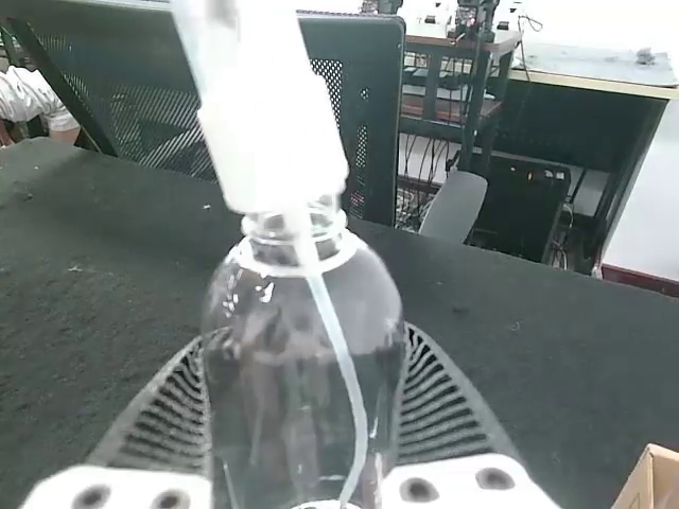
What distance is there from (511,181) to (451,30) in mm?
484

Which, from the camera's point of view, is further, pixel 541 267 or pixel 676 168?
pixel 676 168

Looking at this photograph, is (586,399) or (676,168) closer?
(586,399)

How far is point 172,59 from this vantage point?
0.532m

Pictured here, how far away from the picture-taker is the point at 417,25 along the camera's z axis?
1.443 meters

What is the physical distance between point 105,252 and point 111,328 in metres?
0.107

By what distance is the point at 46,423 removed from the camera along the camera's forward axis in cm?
28.1

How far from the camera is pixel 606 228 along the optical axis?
1.858 metres

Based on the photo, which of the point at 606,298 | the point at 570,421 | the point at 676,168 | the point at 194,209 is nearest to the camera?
the point at 570,421

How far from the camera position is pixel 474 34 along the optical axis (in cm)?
131.1

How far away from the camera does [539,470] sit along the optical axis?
0.261 m

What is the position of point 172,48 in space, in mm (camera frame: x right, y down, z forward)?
(-173, -216, 519)

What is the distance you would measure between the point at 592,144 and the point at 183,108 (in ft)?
5.627

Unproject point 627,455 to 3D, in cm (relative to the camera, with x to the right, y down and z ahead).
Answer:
(16.4, 11.5, 26.8)

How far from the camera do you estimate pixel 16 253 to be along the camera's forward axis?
1.407ft

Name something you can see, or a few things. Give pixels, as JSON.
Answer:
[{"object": "bottle", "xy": [303, 382]}]

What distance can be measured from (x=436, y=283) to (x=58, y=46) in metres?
0.534

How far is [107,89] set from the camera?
60.8cm
